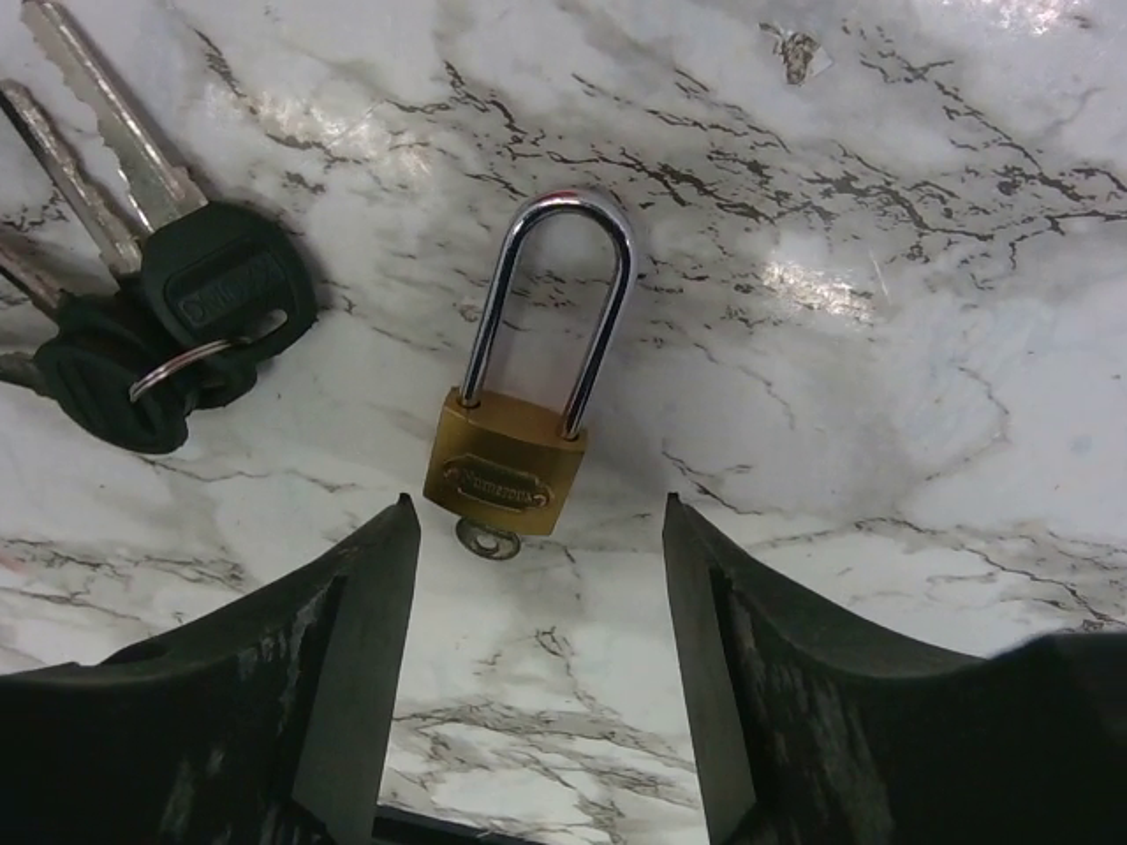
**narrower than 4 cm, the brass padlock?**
yes

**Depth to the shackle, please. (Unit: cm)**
11.7 cm, roughly.

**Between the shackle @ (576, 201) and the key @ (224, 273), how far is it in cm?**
About 6.3 cm.

